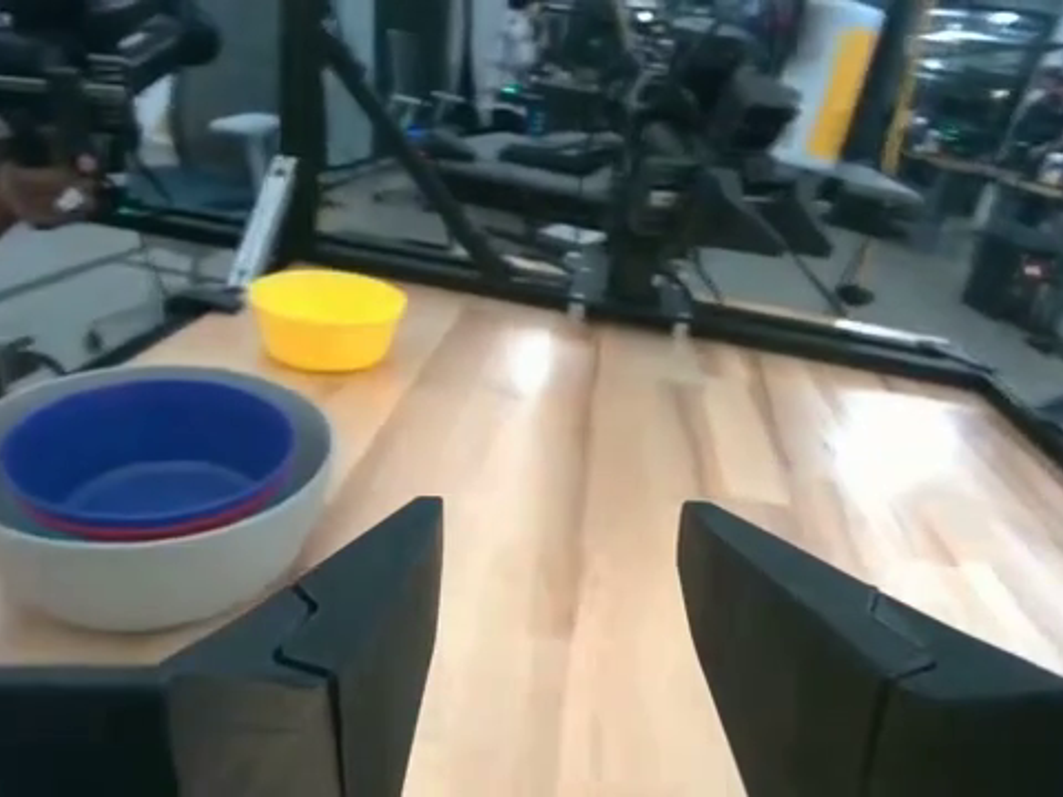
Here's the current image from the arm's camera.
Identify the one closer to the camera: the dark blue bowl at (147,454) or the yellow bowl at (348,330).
The nearer one is the dark blue bowl.
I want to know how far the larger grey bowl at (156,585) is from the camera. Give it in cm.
It's 28.5 centimetres away.
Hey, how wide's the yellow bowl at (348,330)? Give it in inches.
Probably around 4.1 inches.
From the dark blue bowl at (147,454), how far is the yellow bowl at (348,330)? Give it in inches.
7.4 inches
